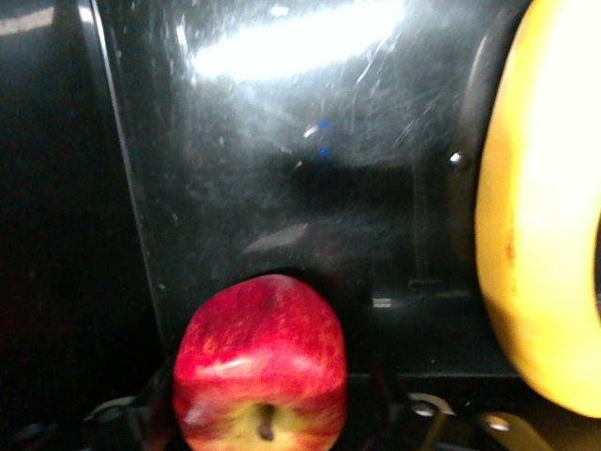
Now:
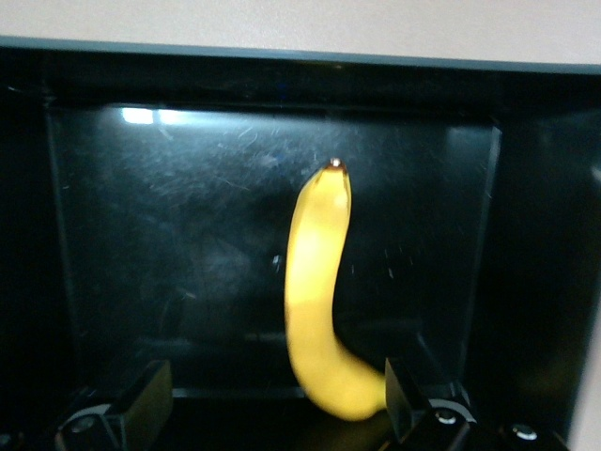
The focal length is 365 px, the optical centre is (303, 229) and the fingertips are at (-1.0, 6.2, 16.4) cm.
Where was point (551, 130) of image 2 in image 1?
out of view
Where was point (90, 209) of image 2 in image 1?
[157, 87]
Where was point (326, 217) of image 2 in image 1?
out of view
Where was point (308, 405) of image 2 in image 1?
[520, 388]
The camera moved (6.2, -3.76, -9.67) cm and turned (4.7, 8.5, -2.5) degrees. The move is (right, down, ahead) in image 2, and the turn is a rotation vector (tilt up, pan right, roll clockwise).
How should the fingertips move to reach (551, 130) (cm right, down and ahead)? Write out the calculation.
Match in image 1: out of view, so can't triangulate
Estimated depth ≈ 20.4 cm
Right of the camera ≈ 14.0 cm
Down from the camera ≈ -5.6 cm
From the fingertips = (right, down, depth) - fingertips = (14.0, -5.6, 20.4) - (-1.0, 6.2, 16.4) = (15.0, -11.8, 4.0) cm
Is that point where the fingertips would close? no
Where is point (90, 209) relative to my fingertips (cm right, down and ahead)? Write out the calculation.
Match in image 1: (157, 87)
Lens distortion: small
With the camera's turn undone = (157, 87) rotated by (-4.7, -8.5, 2.5) degrees = (102, 104)
Disparity in y = 104 - 209 = -105 px
Pixels from centre = 104 - 229 = -125 px
Depth = (focal length · move down - pixels from centre · move ahead) / disparity = (365 · (-3.76) - (-125) · (-9.67)) / (-105) = (-1372.4 - 1208.75) / (-105) = -2581.15 / (-105) = 24.6 cm
Right of the camera ≈ -14.5 cm
Down from the camera ≈ -1.4 cm
From the fingertips = (right, down, depth) - fingertips = (-14.5, -1.4, 24.6) - (-1.0, 6.2, 16.4) = (-13.5, -7.6, 8.2) cm
Is that point where the fingertips would close? no
